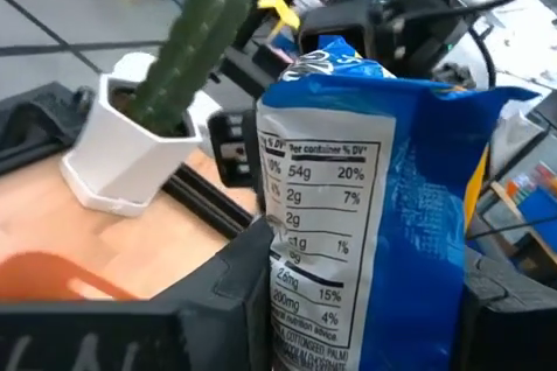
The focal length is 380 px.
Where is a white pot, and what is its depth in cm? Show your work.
Pixel: (120, 161)
Edge pixels: (91, 108), (170, 175)
Size in the image = sqrt((170 - 91)^2 + (175 - 108)^2) = 104 px
Physical size ≈ 12.5 cm
Distance = focal length * physical size / size in the image = 380 * 12.5 / 104 = 45.7 cm
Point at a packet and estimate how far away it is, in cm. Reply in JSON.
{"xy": [375, 139], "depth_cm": 6.5}
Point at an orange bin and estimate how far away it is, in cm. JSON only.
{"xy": [35, 277], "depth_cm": 31.2}
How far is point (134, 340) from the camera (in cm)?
3.4
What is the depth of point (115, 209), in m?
0.491
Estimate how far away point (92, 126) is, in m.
0.447
